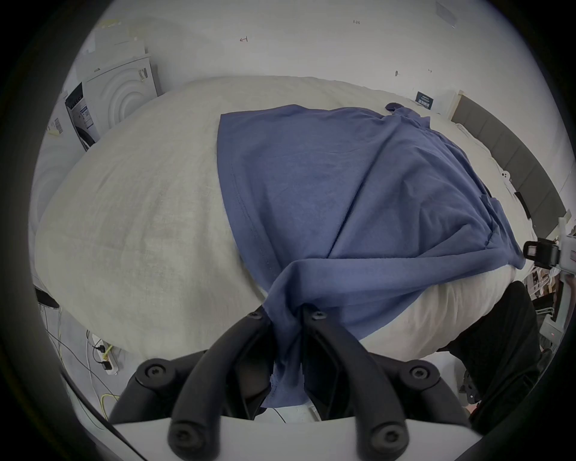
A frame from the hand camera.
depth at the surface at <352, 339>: 6.5 cm
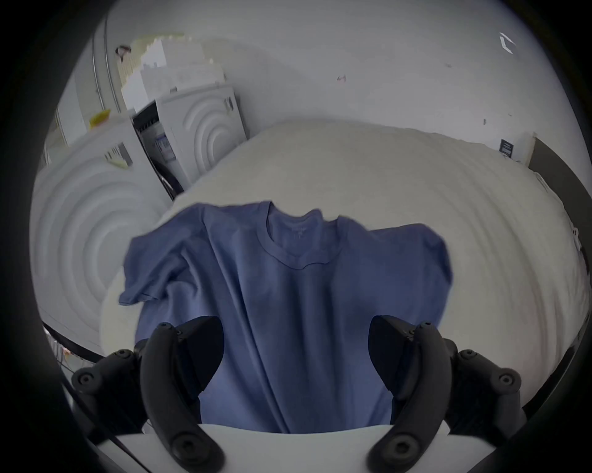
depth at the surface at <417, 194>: 29.4 cm
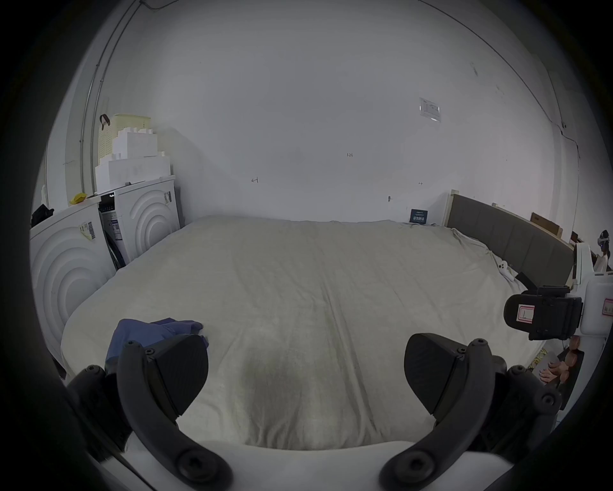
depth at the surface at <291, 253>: 74.2 cm
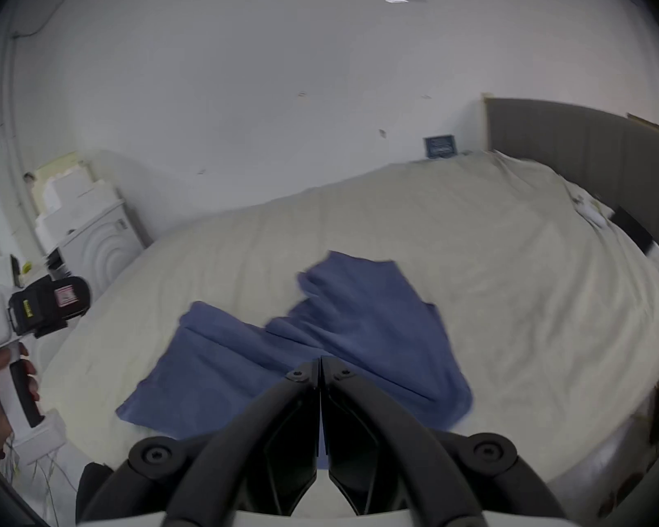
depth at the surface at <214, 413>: 26.5 cm
